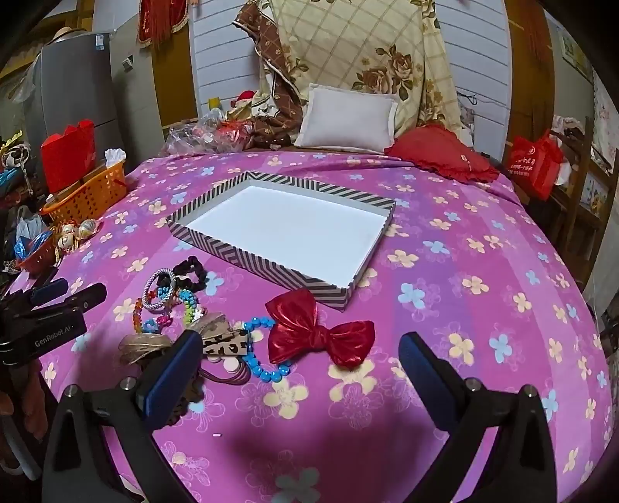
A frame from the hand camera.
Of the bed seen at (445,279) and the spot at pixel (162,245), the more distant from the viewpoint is the spot at pixel (162,245).
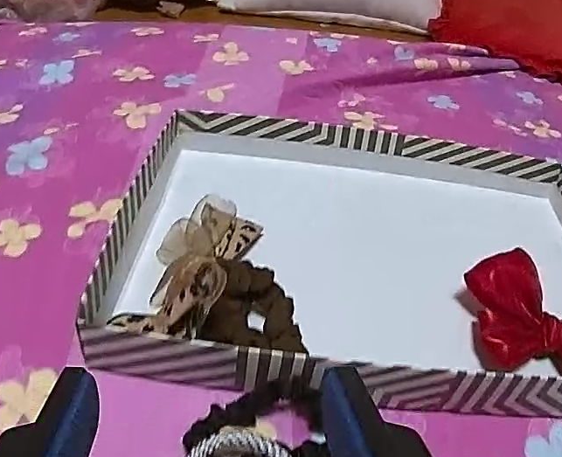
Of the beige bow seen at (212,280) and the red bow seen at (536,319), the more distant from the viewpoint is the red bow.
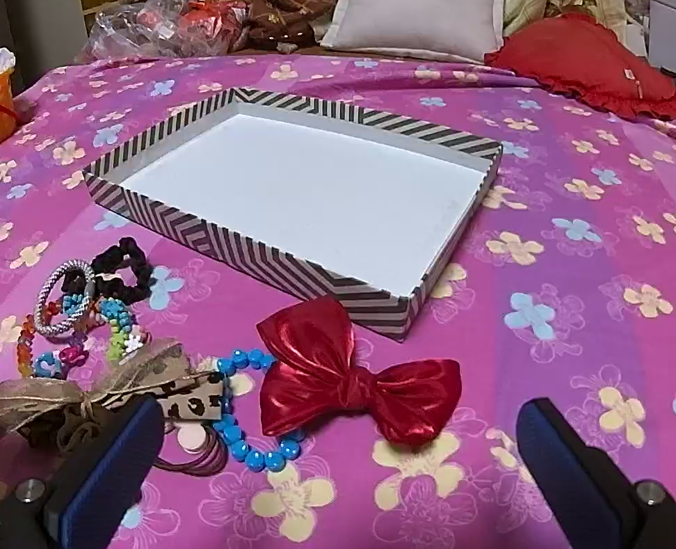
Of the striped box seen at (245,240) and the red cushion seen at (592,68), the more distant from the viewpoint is the red cushion.
